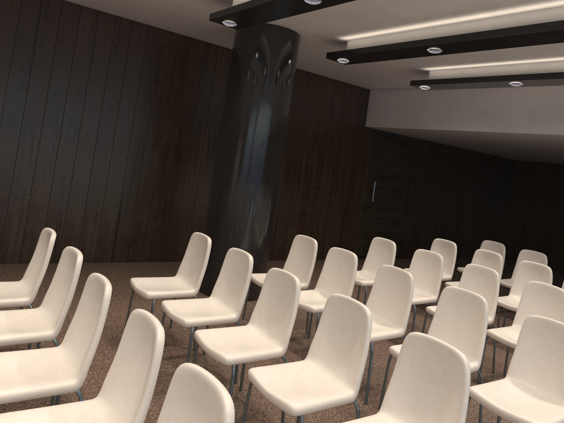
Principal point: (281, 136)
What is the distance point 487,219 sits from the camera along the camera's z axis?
11587 millimetres

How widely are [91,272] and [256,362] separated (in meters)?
2.73

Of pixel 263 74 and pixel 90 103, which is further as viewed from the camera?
pixel 90 103

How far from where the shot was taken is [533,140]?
7203mm

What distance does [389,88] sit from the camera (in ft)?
28.2

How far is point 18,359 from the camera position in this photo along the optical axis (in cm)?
241

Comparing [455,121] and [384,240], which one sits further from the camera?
[455,121]

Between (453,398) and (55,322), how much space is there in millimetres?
2209

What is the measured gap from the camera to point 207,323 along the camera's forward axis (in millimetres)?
3343

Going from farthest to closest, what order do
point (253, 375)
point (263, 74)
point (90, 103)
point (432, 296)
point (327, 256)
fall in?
point (90, 103)
point (263, 74)
point (432, 296)
point (327, 256)
point (253, 375)

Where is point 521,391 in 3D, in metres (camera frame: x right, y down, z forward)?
(1.45, 1.54, 2.92)

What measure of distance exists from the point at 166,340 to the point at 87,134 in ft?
9.86

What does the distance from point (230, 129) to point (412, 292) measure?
2726mm

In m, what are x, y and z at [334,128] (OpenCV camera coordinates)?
(0.92, -0.15, 8.49)

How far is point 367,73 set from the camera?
7.52 metres

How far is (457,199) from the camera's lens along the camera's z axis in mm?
10814

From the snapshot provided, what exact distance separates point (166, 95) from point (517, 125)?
4846 mm

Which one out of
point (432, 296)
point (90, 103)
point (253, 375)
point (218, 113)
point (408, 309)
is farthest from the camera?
point (218, 113)

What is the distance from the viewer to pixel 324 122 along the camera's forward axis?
8340mm

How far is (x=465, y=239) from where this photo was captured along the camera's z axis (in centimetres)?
1107

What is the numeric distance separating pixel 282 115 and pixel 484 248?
3842 millimetres

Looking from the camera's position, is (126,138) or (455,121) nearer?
(126,138)

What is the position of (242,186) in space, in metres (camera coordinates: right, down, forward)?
(-0.44, 0.56, 5.43)
